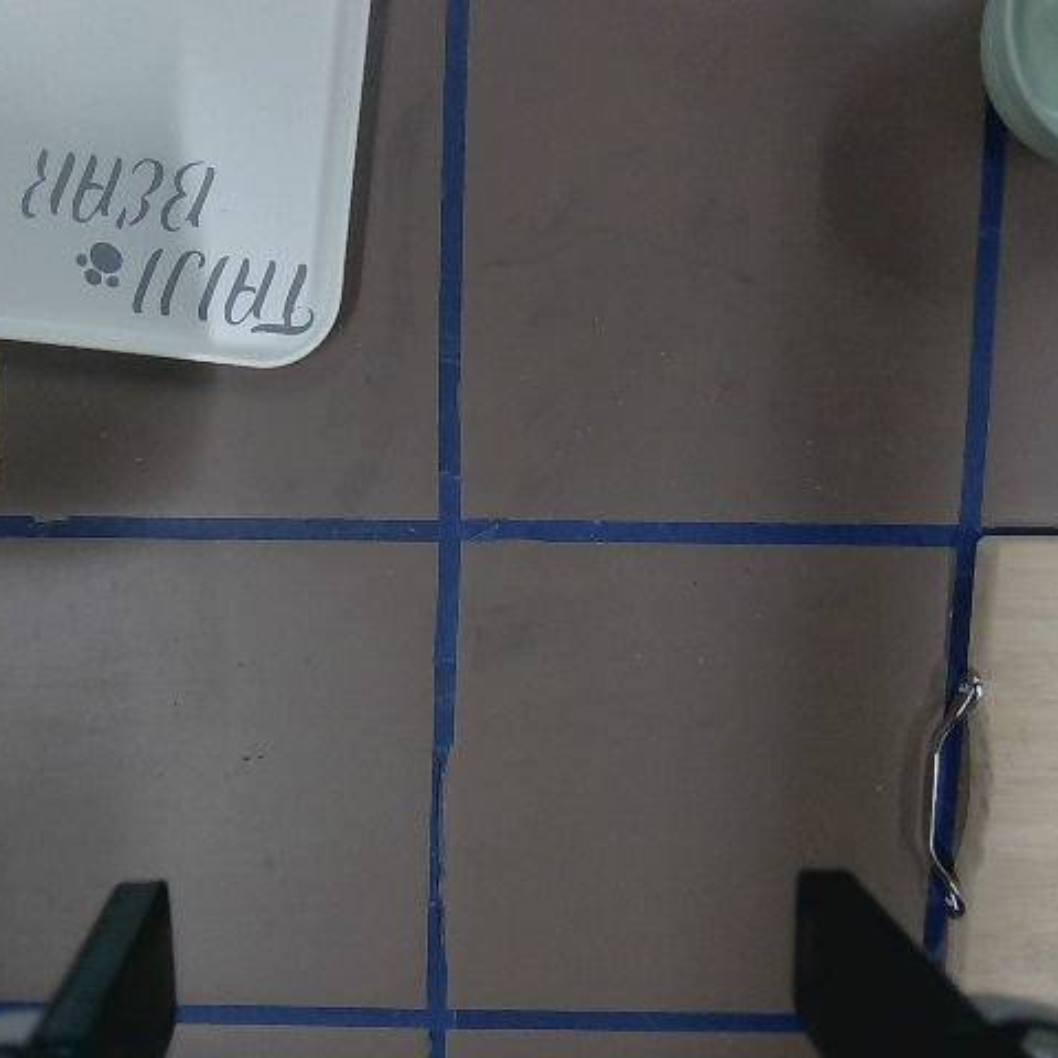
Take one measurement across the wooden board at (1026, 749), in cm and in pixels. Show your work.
Physical size ≈ 21.9 cm
Endpoints: (1026, 538), (1026, 997)
Size in the image = 997 − 538 = 459 px
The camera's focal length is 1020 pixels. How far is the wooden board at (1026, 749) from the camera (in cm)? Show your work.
Distance = focal length × physical size ÷ size in the image = 1020 × 21.9 ÷ 459 = 48.7 cm
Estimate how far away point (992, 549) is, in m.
0.461
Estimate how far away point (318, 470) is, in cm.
46.7
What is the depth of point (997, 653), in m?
0.463
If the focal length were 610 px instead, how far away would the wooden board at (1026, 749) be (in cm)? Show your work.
Distance = focal length × physical size ÷ size in the image = 610 × 21.9 ÷ 459 = 29.1 cm
